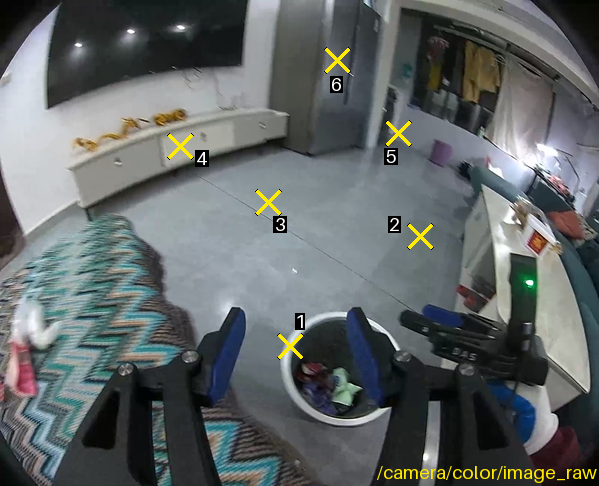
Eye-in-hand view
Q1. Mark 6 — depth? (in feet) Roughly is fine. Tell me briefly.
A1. Close to 5 ft.

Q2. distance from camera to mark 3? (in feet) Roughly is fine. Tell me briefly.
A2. Mark 3 sits about 4 ft away.

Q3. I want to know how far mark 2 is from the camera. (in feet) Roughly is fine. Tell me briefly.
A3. The camera is 4 ft from mark 2.

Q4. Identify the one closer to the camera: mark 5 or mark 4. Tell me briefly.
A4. Mark 4 is in front.

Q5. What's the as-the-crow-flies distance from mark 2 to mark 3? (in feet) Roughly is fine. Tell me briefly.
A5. About 3 ft, straight-line.

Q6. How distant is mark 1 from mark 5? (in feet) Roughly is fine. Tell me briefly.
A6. Around 13 ft, point to point.

